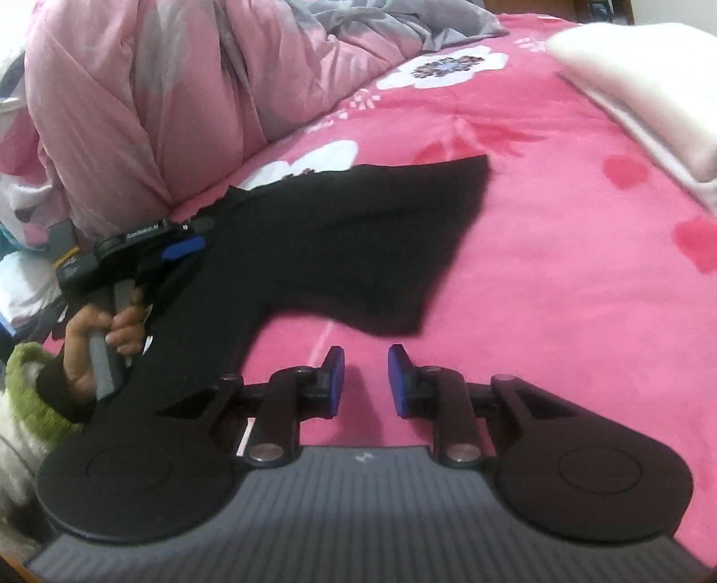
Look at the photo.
| sensor-to-spot at (517, 213) distance | 20.5 cm |
| sensor-to-spot at (206, 110) distance | 33.4 cm |
| sensor-to-spot at (241, 87) distance | 36.0 cm |
| sensor-to-spot at (155, 183) distance | 37.2 cm |
| sensor-to-spot at (253, 79) distance | 35.7 cm |
| sensor-to-spot at (136, 253) distance | 22.8 cm |
| Euclidean distance the spot at (253, 79) to the spot at (241, 87) | 1.9 cm |
